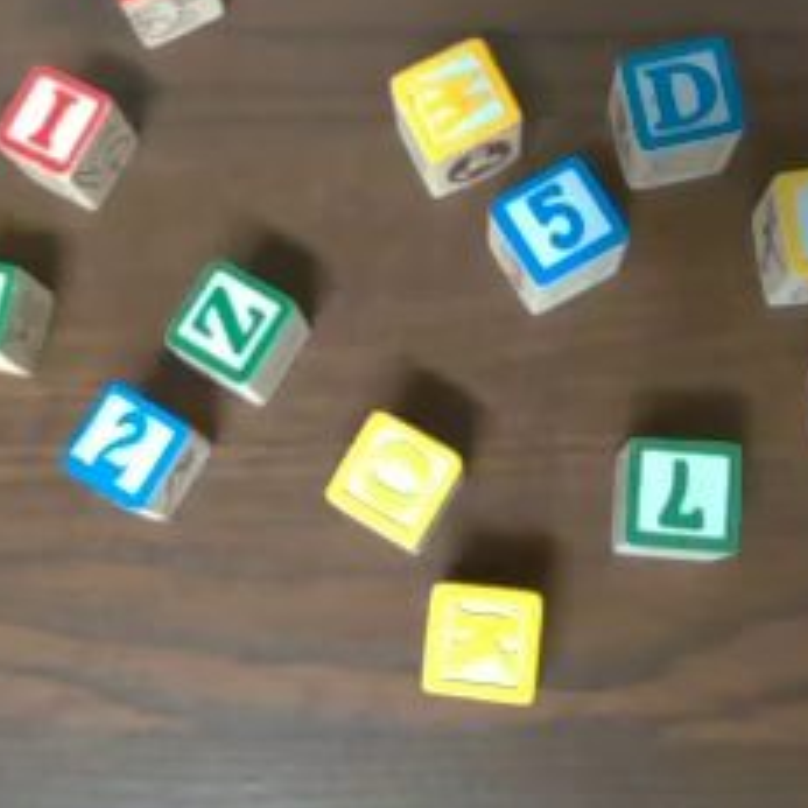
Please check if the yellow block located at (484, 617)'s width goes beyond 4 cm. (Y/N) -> N
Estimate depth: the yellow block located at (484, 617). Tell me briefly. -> The distance between the lens and the yellow block located at (484, 617) is 0.31 m.
